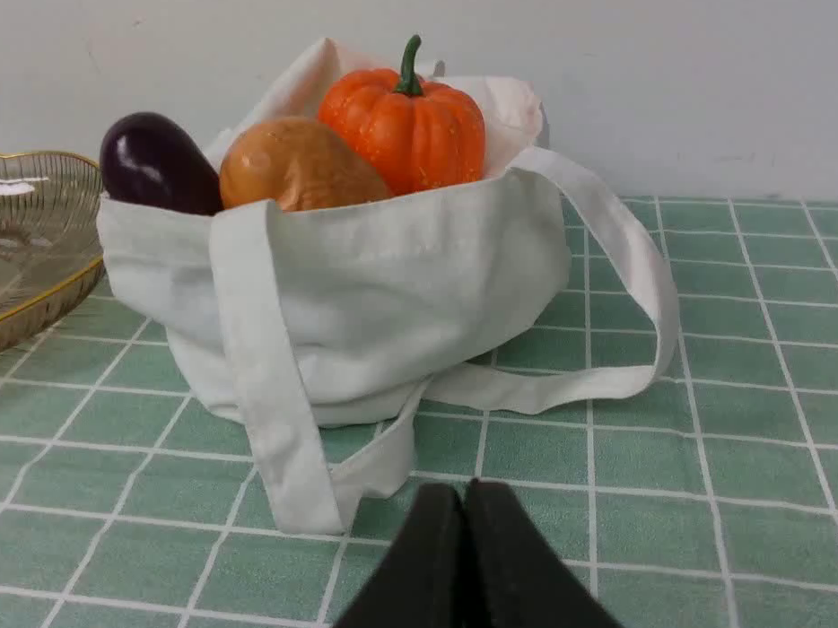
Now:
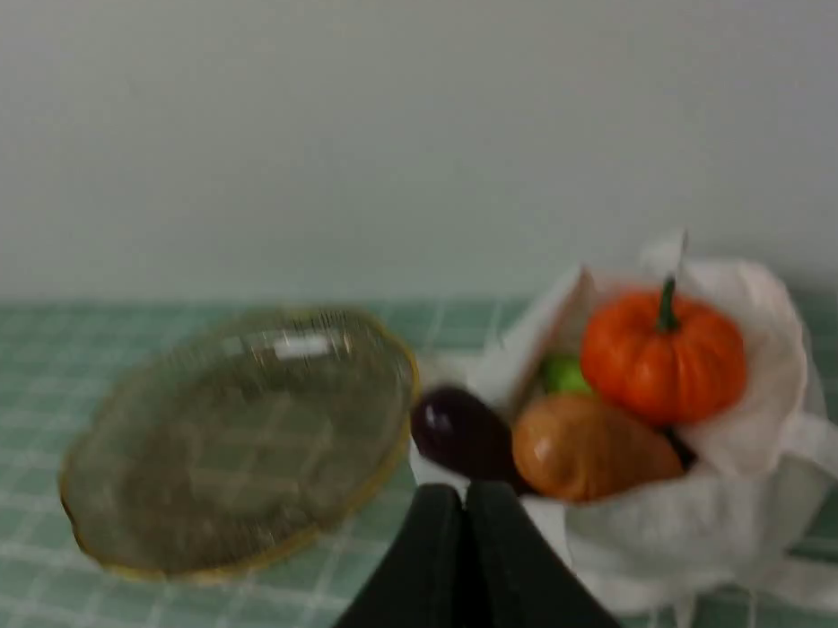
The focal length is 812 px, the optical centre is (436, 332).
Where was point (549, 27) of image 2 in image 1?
out of view
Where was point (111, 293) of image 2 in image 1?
out of view
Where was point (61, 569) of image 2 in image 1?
out of view
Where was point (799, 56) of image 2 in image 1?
out of view
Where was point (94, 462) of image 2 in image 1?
out of view
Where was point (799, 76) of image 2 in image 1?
out of view
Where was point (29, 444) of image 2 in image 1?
out of view
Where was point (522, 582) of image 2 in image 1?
on the gripper
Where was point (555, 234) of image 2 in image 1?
hidden
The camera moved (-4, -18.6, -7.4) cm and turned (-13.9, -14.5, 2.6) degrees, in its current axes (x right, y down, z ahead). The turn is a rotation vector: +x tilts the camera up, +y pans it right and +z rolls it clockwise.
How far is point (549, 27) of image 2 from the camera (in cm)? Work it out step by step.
Match in image 1: out of view, so can't triangulate
Estimated depth ~ 44.7 cm
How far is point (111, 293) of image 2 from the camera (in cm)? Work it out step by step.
Match in image 1: out of view, so can't triangulate
Estimated depth ~ 71.4 cm
